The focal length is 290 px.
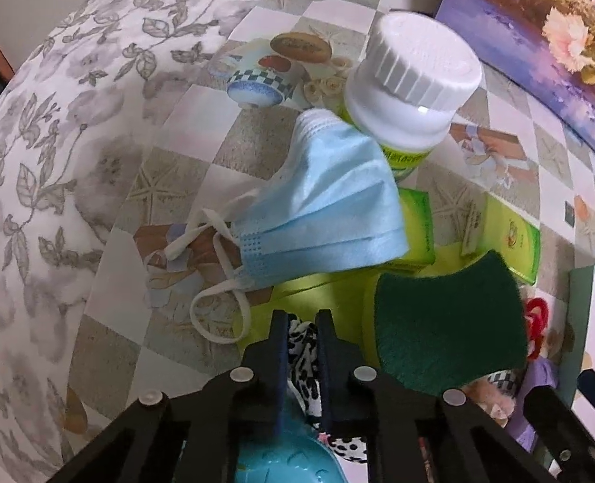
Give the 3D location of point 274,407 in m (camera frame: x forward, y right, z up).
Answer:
(0.070, -0.006, -0.045)

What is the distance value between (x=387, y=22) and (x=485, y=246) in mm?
141

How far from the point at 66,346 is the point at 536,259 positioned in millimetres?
338

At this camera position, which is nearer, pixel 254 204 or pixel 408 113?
pixel 408 113

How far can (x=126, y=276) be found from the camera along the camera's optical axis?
160 mm

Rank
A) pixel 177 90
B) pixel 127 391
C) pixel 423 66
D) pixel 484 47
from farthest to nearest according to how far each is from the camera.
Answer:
pixel 484 47 → pixel 177 90 → pixel 127 391 → pixel 423 66

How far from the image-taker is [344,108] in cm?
13.5

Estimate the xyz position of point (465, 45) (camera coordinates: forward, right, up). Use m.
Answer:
(0.095, 0.077, 0.090)

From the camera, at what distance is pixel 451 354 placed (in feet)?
0.391

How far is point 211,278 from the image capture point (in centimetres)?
16.5

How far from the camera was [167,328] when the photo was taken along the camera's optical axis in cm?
15.5

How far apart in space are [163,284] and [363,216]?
121 mm

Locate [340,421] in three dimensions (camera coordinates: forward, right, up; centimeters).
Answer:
(6.5, 1.1, -4.6)

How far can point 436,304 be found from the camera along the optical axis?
0.428ft

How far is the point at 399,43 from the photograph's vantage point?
0.089 meters

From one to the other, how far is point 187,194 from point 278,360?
127mm

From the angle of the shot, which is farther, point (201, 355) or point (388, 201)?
point (201, 355)

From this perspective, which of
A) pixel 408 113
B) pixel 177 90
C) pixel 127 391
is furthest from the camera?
pixel 177 90

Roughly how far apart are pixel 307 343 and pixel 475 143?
0.212 m

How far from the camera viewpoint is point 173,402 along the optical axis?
0.225ft

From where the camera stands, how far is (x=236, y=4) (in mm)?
226

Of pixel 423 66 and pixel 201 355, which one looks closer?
pixel 423 66

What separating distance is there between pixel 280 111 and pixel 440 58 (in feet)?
0.417
